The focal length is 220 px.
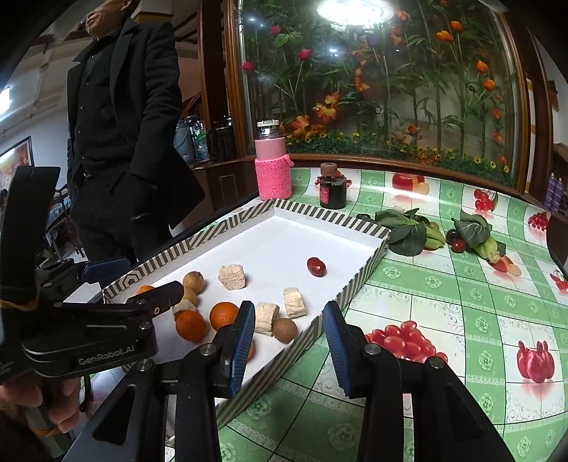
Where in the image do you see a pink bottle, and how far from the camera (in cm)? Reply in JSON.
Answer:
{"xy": [272, 167], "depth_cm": 44.4}

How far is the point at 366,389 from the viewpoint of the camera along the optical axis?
0.063 m

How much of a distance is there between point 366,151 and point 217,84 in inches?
43.71

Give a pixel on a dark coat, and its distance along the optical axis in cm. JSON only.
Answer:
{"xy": [120, 134], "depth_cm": 39.8}

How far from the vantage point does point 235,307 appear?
198 millimetres

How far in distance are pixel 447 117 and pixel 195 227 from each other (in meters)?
1.320

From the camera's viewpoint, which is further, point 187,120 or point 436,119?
point 187,120

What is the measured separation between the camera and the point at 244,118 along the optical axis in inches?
47.41

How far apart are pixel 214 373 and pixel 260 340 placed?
0.128 meters

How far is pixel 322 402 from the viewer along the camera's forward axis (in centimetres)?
13.9

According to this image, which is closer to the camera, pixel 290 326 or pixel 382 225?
pixel 290 326

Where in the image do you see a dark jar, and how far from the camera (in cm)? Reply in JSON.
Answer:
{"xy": [332, 188], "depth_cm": 41.4}

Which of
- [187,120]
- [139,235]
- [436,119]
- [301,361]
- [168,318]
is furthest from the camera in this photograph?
[187,120]

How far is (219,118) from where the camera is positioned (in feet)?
4.221

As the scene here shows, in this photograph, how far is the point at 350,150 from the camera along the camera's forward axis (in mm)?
1102

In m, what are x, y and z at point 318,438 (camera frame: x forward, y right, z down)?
(0.113, 0.023, 0.132)

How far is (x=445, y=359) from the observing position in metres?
0.145

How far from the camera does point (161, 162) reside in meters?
0.486

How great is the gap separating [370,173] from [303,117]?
2.772 feet

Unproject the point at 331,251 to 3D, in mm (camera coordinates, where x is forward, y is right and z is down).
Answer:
(303, 64, -2)
